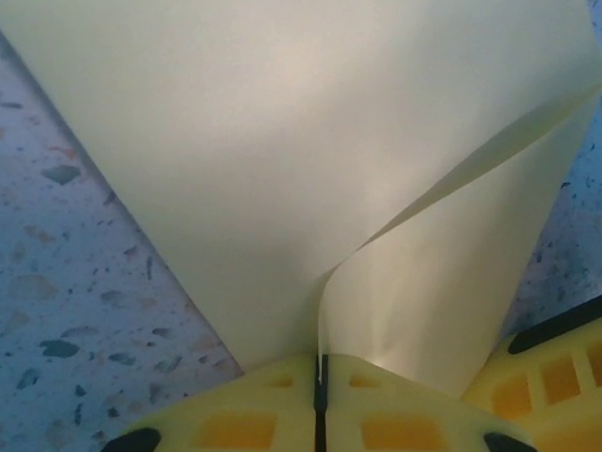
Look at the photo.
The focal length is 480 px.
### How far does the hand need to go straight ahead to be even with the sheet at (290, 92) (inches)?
0.4 inches

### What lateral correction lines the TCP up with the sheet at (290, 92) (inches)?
0.2 inches left

